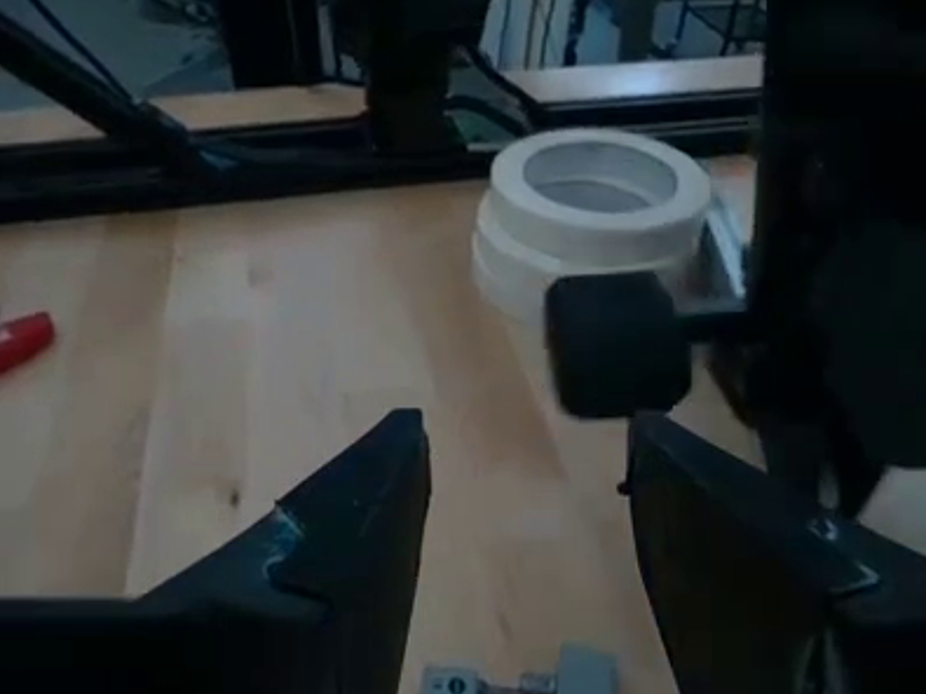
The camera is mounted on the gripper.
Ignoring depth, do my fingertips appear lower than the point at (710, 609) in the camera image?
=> No
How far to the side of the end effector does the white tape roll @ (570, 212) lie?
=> 1.8 inches right
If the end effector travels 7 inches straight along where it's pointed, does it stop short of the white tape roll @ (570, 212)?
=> Yes
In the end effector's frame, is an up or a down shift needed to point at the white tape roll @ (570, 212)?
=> Down
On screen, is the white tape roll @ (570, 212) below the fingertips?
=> No
